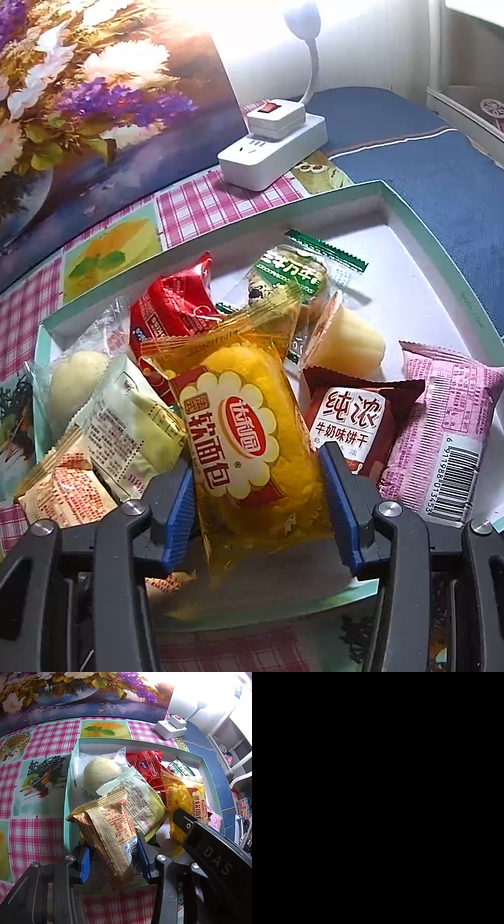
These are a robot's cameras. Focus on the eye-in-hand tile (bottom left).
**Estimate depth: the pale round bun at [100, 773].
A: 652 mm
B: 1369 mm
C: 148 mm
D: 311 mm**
C

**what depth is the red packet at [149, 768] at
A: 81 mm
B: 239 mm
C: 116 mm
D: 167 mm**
D

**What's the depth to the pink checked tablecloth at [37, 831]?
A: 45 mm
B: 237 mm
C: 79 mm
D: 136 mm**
D

